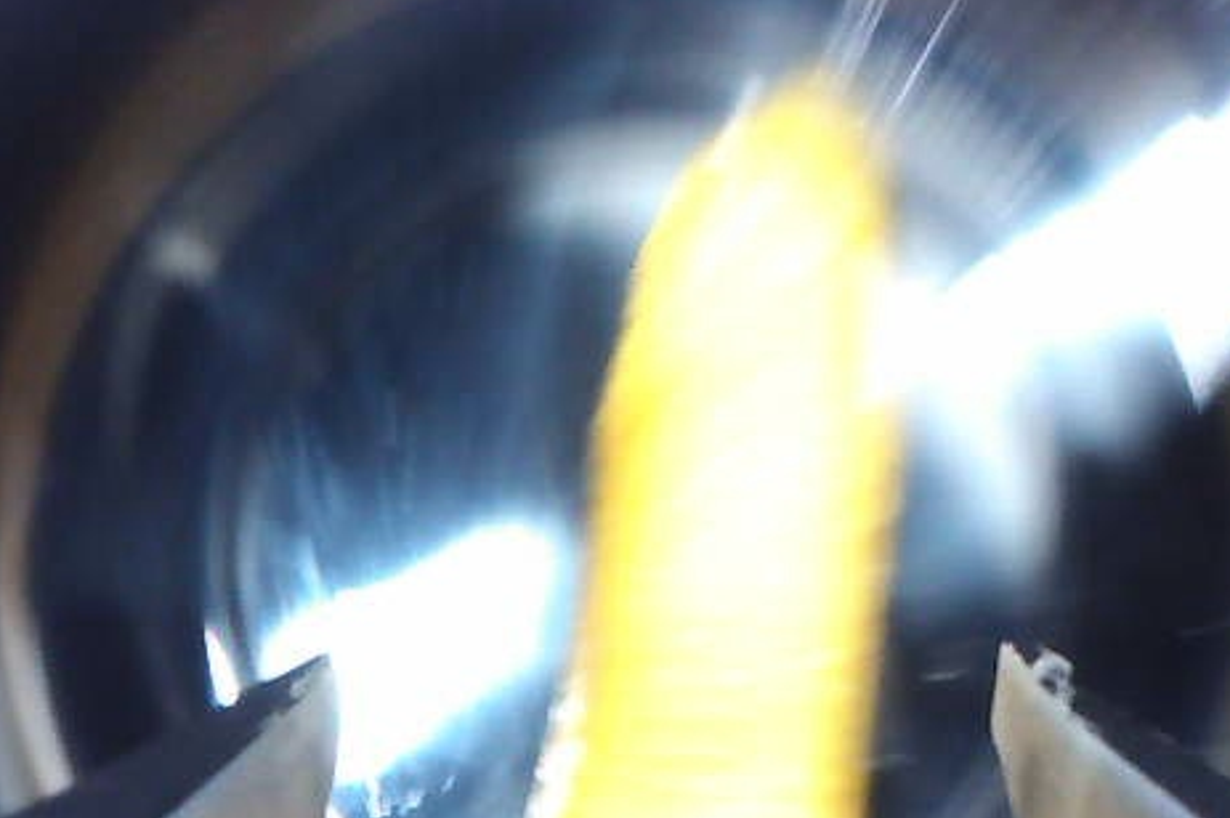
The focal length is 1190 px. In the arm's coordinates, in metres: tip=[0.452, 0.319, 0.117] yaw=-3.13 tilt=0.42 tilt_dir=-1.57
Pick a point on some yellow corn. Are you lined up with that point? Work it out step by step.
Yellow corn: pixel (726, 620)
Going straight down, the gripper lands at: (691, 676)
Offset right in the picture ≈ 0.004 m
Offset up in the picture ≈ 0.006 m
Picture right, in the arm's axes = (cos(yaw), sin(yaw)) = (cos(-3.13), sin(-3.13)) = (-1.000, -0.012)
Picture up, in the arm's axes = (-sin(yaw), cos(yaw)) = (0.012, -1.000)
Move = offset right × picture right + offset up × picture up = 0.004 × (-1.000, -0.012) + 0.006 × (0.012, -1.000) = (-0.004, -0.006) m
New position = tip + move = (0.452, 0.319) + (-0.004, -0.006) = (0.448, 0.313) m
Length of the move = √((-0.004)² + (-0.006)²) = 0.007 m
Lined up (within 0.02 m)? 0.007 < 0.02, so yes
